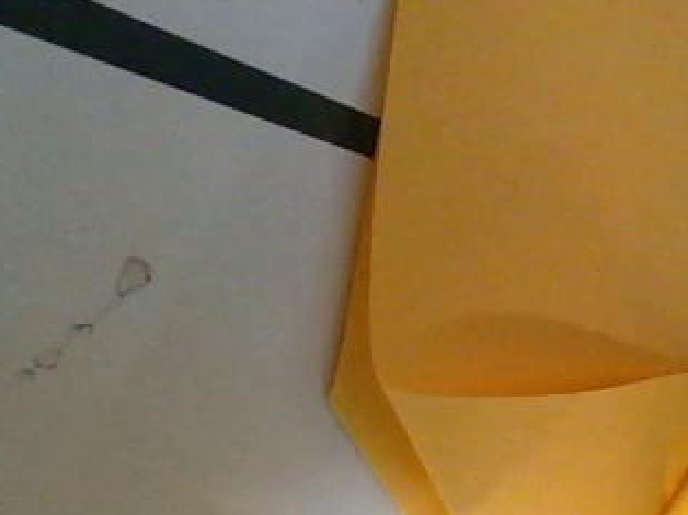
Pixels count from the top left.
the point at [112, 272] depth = 74 mm
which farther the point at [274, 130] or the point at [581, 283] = The point at [581, 283]
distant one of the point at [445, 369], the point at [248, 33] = The point at [445, 369]
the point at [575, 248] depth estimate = 116 mm
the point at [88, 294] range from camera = 73 mm
